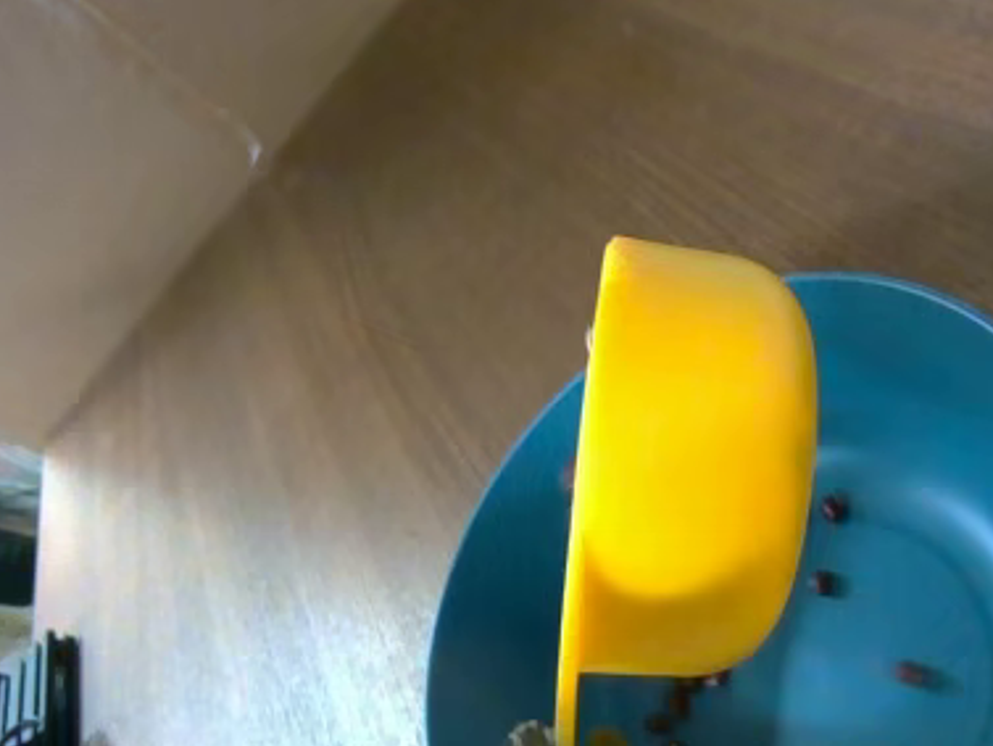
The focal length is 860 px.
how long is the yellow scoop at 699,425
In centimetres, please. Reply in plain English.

Measured along its longest side, the yellow scoop at 699,425 is about 5.6 centimetres.

